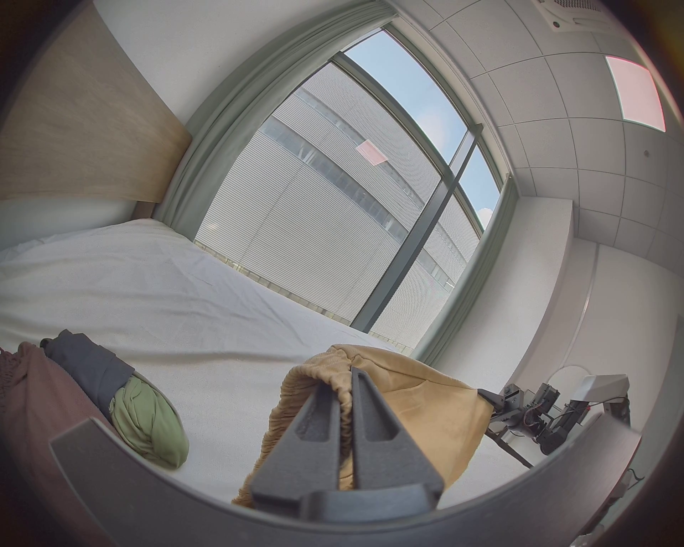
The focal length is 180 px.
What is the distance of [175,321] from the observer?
34.3cm

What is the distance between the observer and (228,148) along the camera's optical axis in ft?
2.420

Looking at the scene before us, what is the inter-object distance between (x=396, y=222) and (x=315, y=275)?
78.6 centimetres

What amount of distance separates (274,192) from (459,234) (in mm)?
1751

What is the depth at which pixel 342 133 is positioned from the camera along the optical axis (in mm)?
1098

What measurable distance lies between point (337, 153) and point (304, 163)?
246 millimetres

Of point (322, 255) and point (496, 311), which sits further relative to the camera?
point (496, 311)

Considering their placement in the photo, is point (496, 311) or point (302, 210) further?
point (496, 311)

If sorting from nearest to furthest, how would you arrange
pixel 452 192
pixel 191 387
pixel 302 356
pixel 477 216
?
pixel 191 387 < pixel 302 356 < pixel 452 192 < pixel 477 216

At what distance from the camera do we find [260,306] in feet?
2.471

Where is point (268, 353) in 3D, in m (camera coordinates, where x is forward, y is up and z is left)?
(0.491, -0.233, 0.215)

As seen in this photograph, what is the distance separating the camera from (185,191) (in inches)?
28.67

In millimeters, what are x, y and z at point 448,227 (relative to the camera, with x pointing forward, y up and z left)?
(1596, 442, -1023)

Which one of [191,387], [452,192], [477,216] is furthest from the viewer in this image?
[477,216]

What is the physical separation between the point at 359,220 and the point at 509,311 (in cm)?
178.3

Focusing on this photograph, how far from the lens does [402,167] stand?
1.346 metres

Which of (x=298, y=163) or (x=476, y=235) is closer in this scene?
(x=298, y=163)

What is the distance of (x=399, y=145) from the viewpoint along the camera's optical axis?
1282 mm

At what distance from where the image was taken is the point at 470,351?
1.591m

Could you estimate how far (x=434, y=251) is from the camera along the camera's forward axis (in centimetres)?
157.7

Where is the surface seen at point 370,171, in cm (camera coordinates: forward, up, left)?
(125.0, 75.3, -21.0)

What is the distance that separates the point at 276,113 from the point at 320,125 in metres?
0.298

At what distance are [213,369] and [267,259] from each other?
2.911 feet
